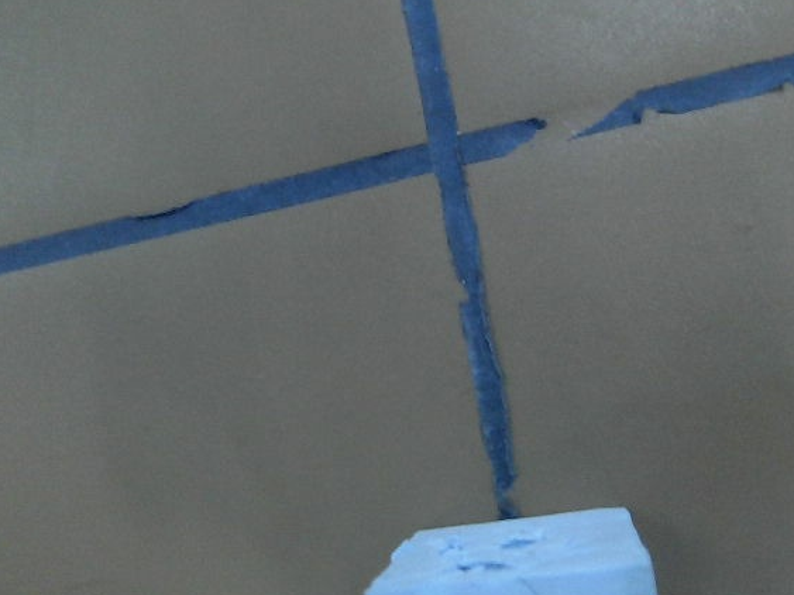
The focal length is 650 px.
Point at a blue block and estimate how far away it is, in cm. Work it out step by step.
Location: (556, 585)
Endpoints: (373, 583), (655, 583)
Apparent span = 655 - 373 = 282 px
True span ≈ 5.8 cm
Distance from the camera = focal length · true span / apparent span = 650 · 5.8 / 282 = 13.4 cm
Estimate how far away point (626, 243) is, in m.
0.194
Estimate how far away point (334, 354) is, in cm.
20.7
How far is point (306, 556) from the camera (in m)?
0.202
